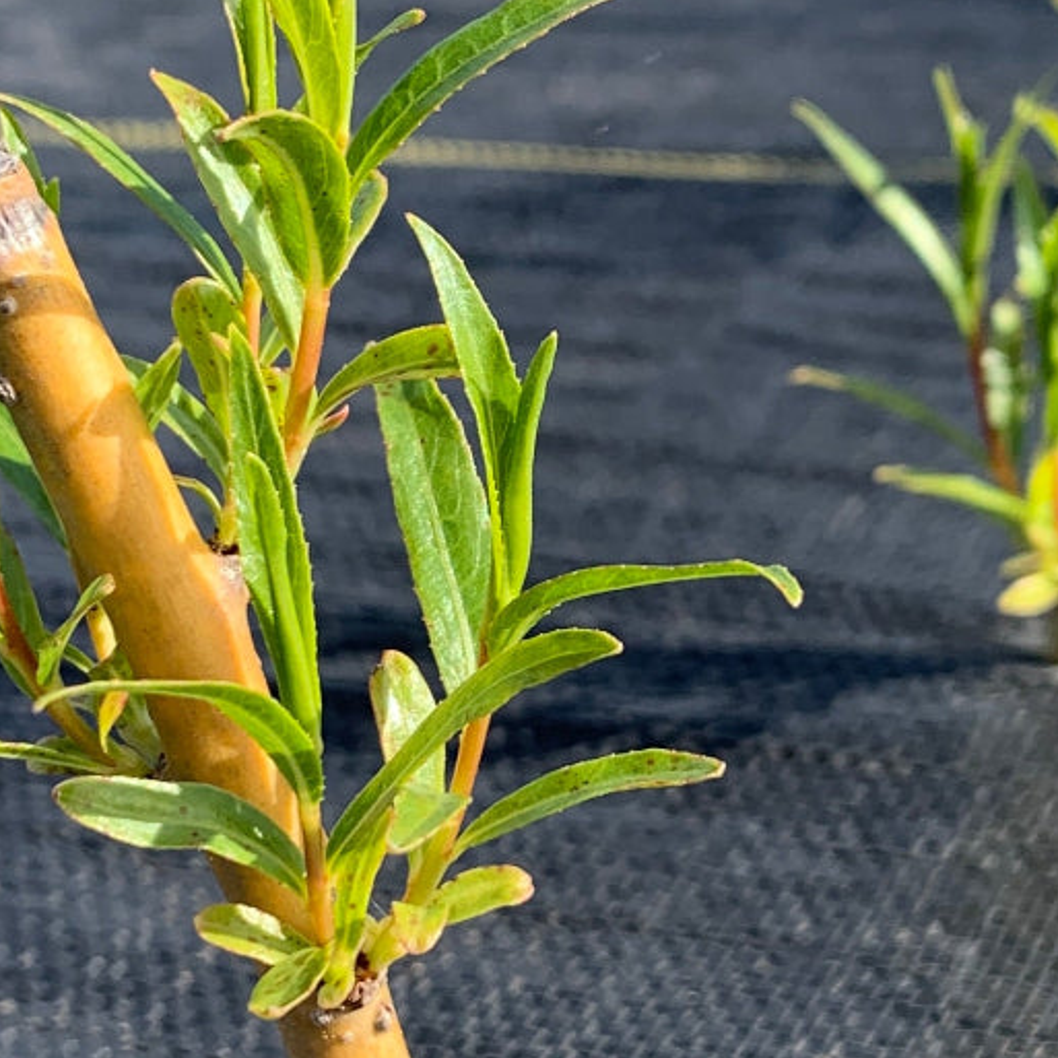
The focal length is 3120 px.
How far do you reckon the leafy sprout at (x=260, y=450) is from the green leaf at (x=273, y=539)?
0.7 cm
